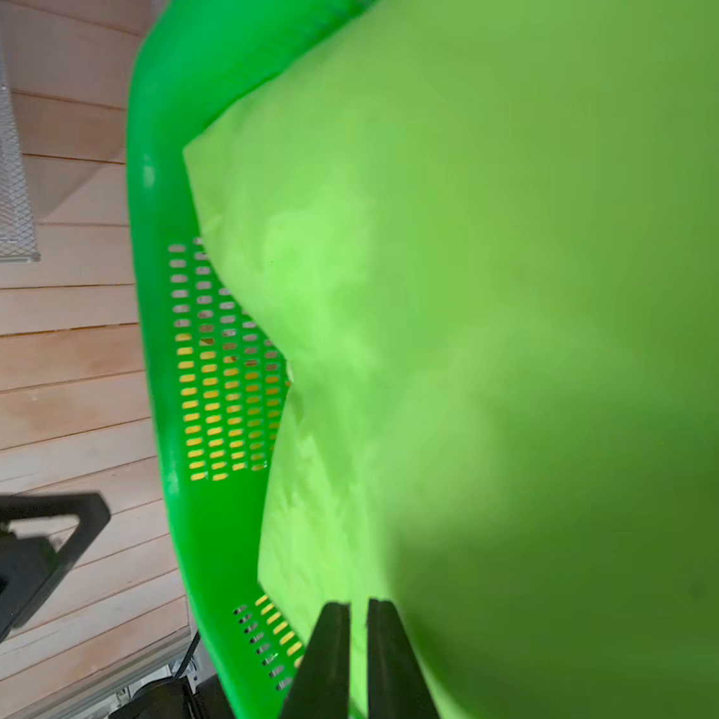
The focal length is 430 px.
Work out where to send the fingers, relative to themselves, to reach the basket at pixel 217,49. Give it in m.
left 0.052 m, up 0.116 m and forward 0.112 m
